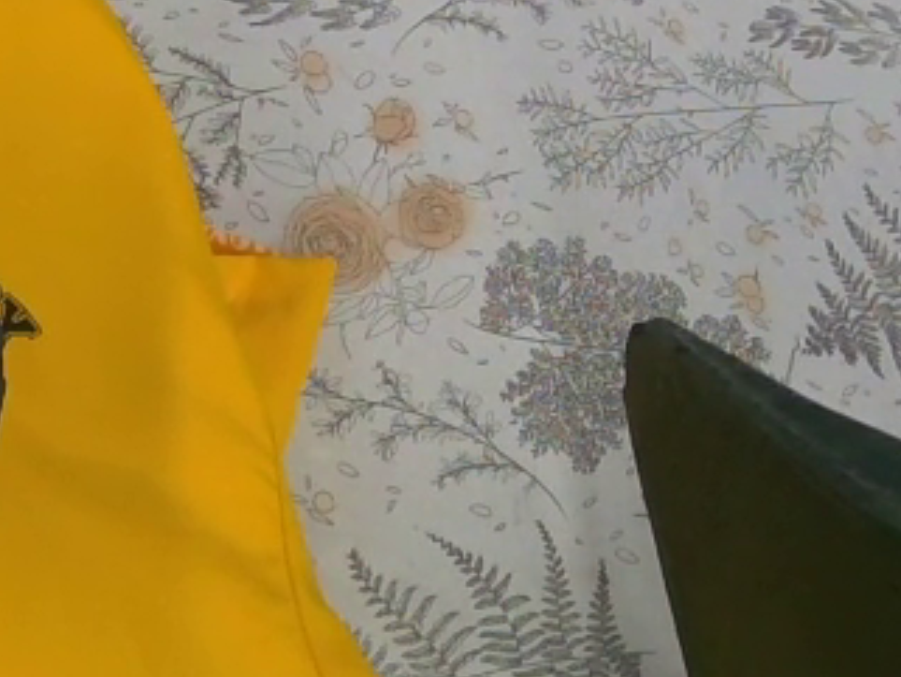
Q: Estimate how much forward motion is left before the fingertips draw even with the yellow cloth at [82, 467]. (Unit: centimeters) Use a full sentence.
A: Along the gripper's pointing direction, the yellow cloth at [82, 467] lies ahead of the fingertips by 4.9cm.
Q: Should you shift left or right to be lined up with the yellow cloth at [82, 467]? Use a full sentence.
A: Relative to the end effector, the yellow cloth at [82, 467] falls on the left.
